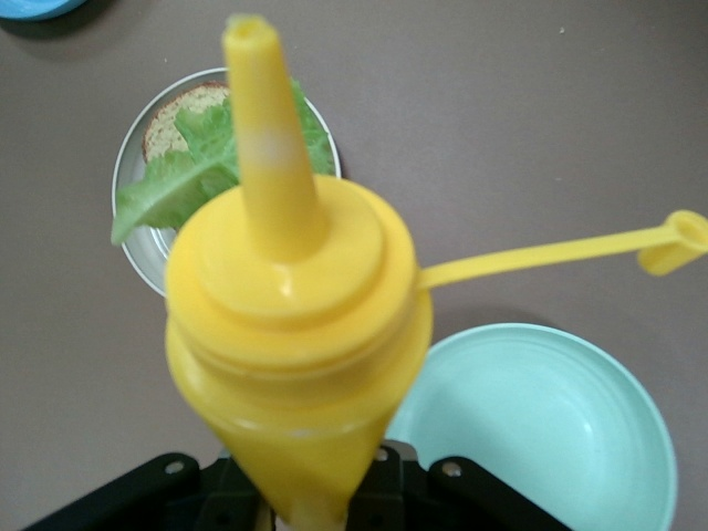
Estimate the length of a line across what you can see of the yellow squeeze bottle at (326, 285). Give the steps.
Actual span ≈ 5.2 cm
Edges: (172, 248), (430, 311)
Span in the image = √((430 − 172)² + (311 − 248)²) = 266 px
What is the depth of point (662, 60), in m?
0.310
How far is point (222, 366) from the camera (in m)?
0.070
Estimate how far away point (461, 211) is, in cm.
33.3
